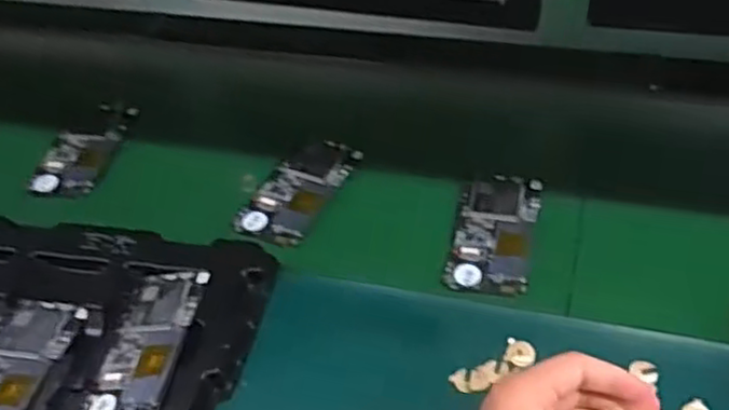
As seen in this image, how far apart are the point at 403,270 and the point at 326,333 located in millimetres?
83

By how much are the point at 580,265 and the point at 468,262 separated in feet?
0.286

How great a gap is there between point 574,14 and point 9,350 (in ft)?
1.857

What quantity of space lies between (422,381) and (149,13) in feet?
1.879

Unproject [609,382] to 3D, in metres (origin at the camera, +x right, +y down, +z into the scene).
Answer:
(0.139, 0.101, 0.400)

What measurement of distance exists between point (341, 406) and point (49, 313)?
0.241m

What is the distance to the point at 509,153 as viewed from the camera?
70.1 centimetres

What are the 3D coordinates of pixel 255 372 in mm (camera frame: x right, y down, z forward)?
(-76, 118, 516)

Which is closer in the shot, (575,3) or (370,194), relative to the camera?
(370,194)

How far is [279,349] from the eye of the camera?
525mm

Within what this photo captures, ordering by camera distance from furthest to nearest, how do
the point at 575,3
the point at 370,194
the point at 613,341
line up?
the point at 575,3 → the point at 370,194 → the point at 613,341

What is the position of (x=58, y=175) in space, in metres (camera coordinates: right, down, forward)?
(-0.283, -0.027, 0.708)

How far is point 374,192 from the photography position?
24.90 inches

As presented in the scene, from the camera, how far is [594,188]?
66.9 centimetres

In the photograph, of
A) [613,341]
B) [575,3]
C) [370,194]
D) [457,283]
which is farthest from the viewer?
[575,3]

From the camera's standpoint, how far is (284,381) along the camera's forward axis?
50.5 centimetres

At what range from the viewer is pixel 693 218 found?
58.4cm

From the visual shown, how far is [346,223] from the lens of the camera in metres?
0.610

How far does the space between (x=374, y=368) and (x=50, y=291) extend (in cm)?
26.6

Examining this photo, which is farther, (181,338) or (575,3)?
(575,3)

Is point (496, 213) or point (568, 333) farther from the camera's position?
point (496, 213)

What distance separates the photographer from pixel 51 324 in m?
0.559

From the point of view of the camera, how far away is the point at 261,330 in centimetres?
53.7
